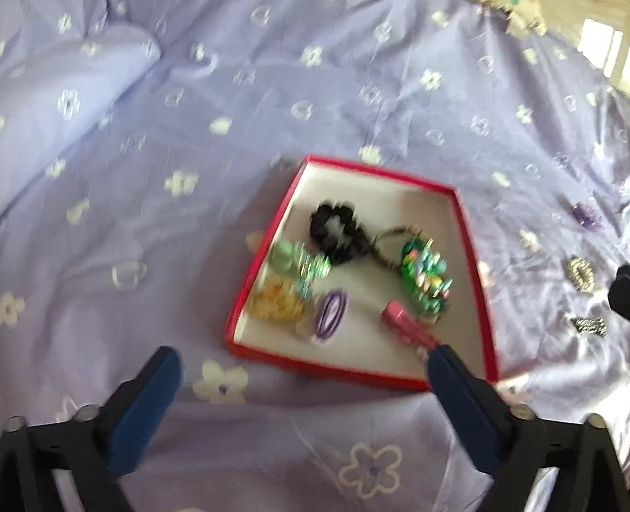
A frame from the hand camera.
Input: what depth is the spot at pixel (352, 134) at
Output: 19.4 inches
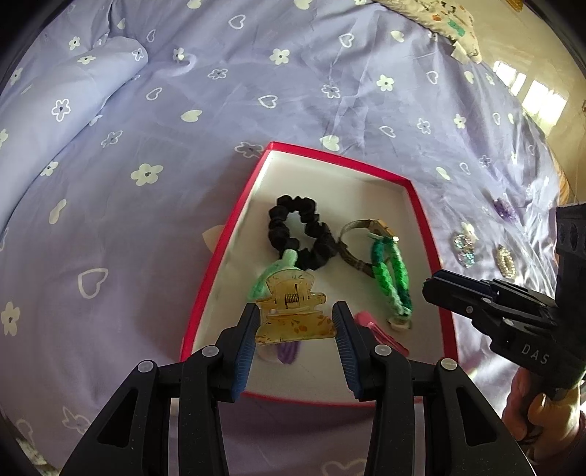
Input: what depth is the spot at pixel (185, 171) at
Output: 9.6 inches
